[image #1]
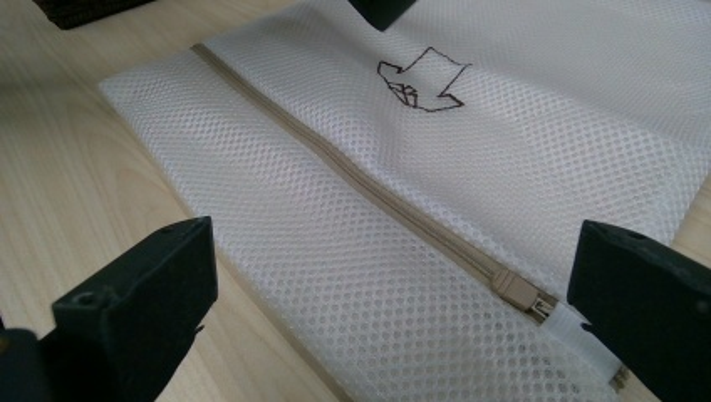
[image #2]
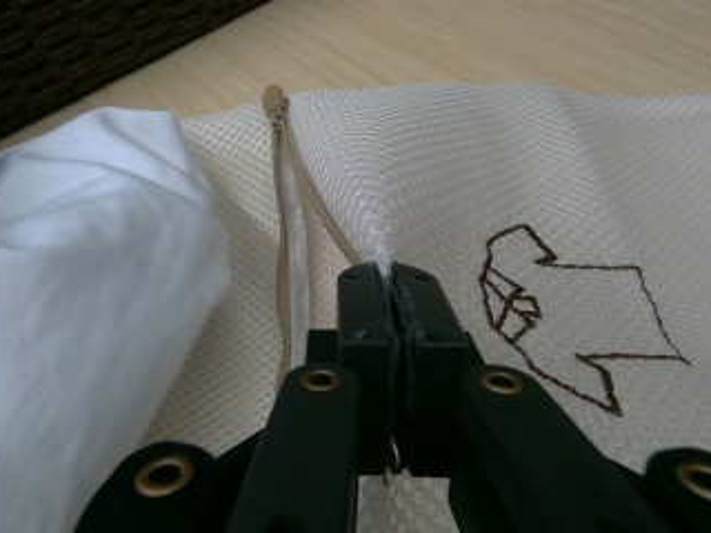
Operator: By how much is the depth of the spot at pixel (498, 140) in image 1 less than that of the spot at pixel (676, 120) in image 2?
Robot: 44 mm
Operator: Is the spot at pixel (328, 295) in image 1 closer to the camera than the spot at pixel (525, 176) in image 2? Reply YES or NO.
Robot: YES
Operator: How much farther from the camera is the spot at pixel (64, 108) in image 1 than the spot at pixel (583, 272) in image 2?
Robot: 46 mm
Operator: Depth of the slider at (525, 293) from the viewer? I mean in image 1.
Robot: about 144 mm
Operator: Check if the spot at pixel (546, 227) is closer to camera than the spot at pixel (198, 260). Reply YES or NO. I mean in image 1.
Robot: NO
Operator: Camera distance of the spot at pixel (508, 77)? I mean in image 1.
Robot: about 225 mm
